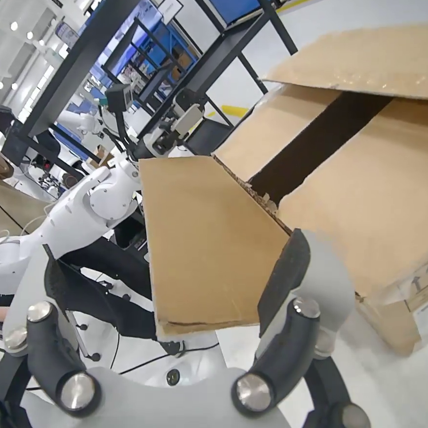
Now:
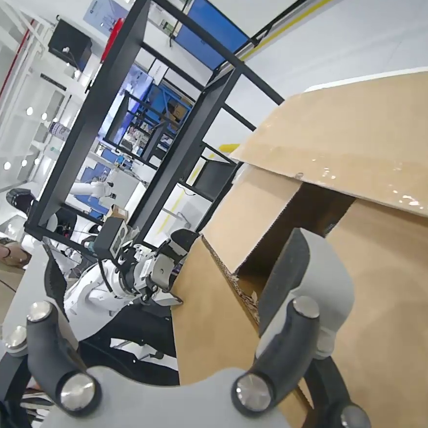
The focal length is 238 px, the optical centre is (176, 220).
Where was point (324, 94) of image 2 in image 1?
[365, 32]
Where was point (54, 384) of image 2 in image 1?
on the gripper
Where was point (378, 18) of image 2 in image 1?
[401, 10]
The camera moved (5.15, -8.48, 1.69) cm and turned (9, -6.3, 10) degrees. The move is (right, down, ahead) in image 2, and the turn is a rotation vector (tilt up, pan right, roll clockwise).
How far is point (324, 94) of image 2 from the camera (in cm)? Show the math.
Same point in image 1: (365, 32)
Lens distortion: too large to triangulate
Depth ≈ 24.4 cm
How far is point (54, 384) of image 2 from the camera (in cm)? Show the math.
Same point in image 1: it moves with the camera, so can't triangulate
Depth ≈ 6.0 cm
